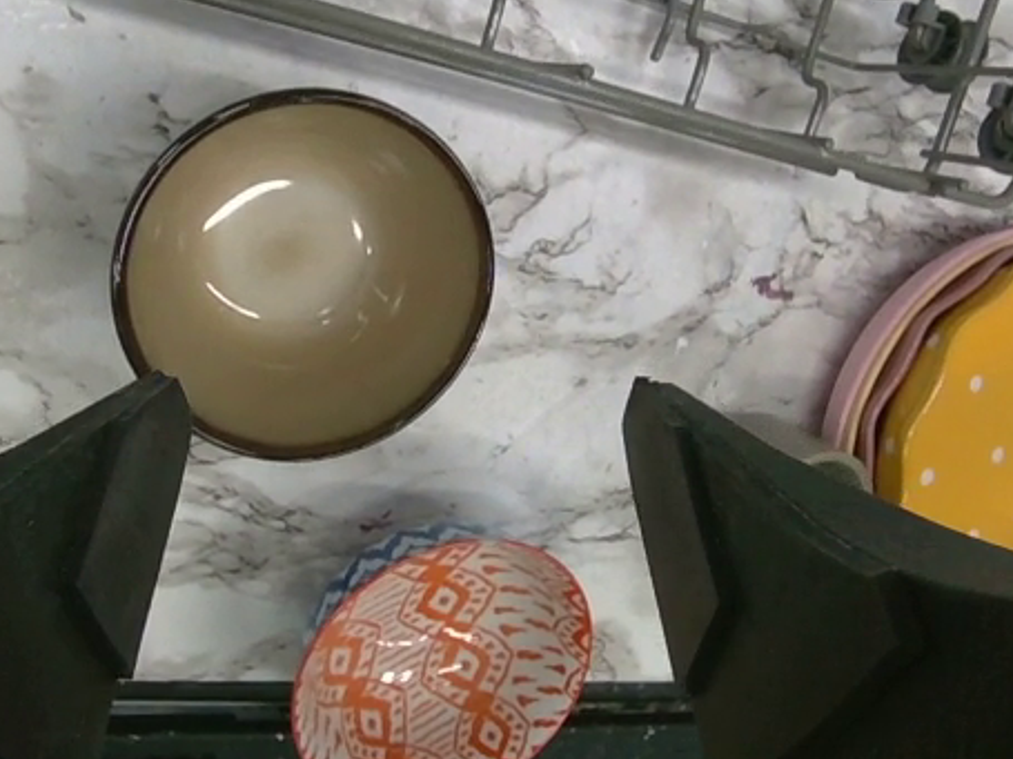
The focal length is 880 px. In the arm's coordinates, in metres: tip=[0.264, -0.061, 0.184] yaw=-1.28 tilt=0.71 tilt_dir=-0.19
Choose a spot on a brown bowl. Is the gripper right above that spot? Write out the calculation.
Brown bowl: at (306, 259)
Going straight down, the gripper lands at: (246, 231)
Gap right in the picture: about 0.021 m
Gap up in the picture: about -0.013 m
Picture right, in the arm's axes = (cos(yaw), sin(yaw)) = (cos(-1.28), sin(-1.28)) = (0.287, -0.958)
Picture up, in the arm's axes = (-sin(yaw), cos(yaw)) = (0.958, 0.287)
Move = gap right * picture right + gap up * picture up = 0.021 * (0.287, -0.958) + (-0.013) * (0.958, 0.287) = (-0.006, -0.024) m
Target = tip + move = (0.264, -0.061) + (-0.006, -0.024) = (0.258, -0.085) m
Distance to move = sqrt((-0.006)^2 + (-0.024)^2) = 0.025 m
Lined up (within 0.02 m)? 0.025 >= 0.02, so no
